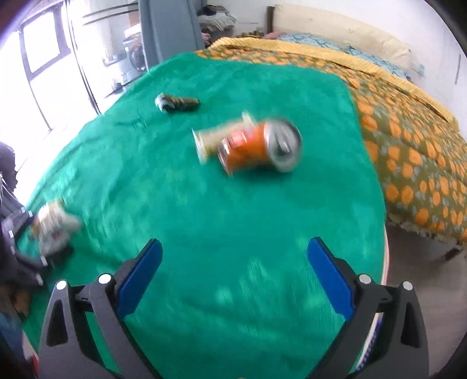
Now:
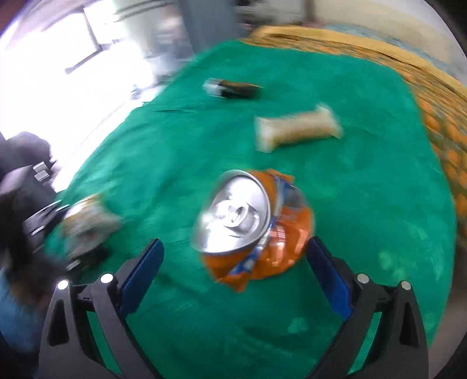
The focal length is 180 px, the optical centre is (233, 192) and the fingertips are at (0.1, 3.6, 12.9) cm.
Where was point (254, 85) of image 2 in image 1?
[195, 99]
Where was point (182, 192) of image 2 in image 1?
[130, 195]
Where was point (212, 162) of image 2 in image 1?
[156, 169]
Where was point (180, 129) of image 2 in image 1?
[129, 141]
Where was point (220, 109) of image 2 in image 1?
[164, 122]
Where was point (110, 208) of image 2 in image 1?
[71, 212]
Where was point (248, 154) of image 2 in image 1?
[188, 162]
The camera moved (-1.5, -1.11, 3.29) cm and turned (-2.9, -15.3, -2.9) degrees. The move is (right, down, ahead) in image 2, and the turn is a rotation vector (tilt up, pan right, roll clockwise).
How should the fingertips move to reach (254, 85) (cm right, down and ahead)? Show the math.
In image 1: (195, 99)
Lens distortion: too large to triangulate
Depth: about 25.0 cm
Right of the camera: about 3.4 cm
Down from the camera: about -17.1 cm
Offset = (right, down, depth) - fingertips = (3.4, -17.1, 25.0) - (0.1, 3.6, 12.9) = (3.3, -20.7, 12.1) cm
Between the fingers? no
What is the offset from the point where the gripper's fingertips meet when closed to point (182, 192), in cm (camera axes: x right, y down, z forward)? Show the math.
In image 1: (130, 195)
Lens distortion: too large to triangulate
Depth: about 18.7 cm
Right of the camera: about -5.5 cm
Down from the camera: about 0.0 cm
Offset = (right, down, depth) - fingertips = (-5.5, 0.0, 18.7) - (0.1, 3.6, 12.9) = (-5.6, -3.6, 5.8) cm
Between the fingers? no
